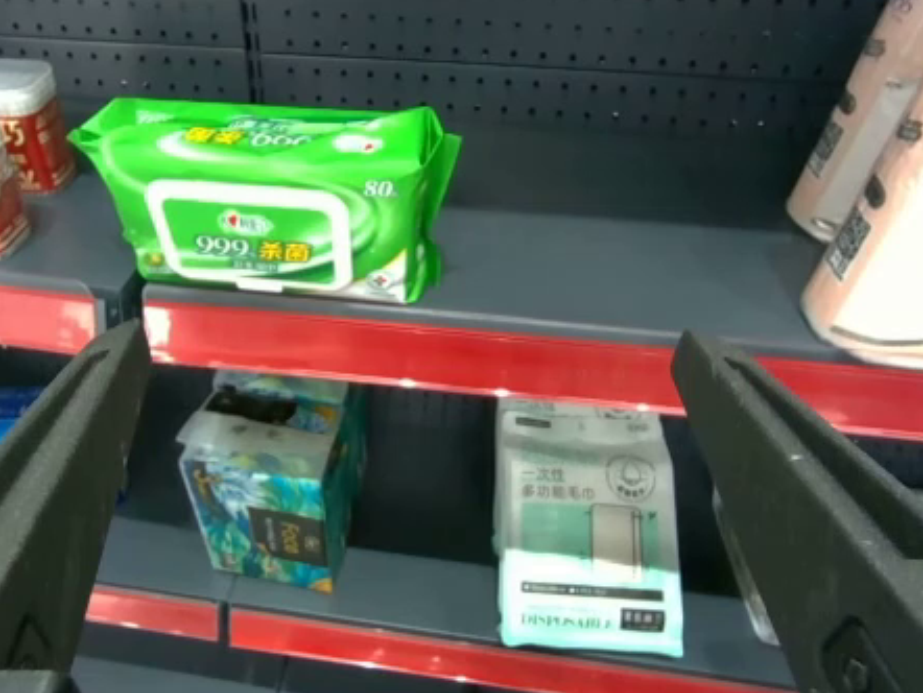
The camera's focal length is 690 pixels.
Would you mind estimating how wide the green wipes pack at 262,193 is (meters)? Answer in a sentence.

I'd say 0.104 metres.

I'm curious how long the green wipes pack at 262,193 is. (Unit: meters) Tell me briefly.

About 0.183 metres.

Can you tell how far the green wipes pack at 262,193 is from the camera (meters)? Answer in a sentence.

It's about 0.360 metres away.

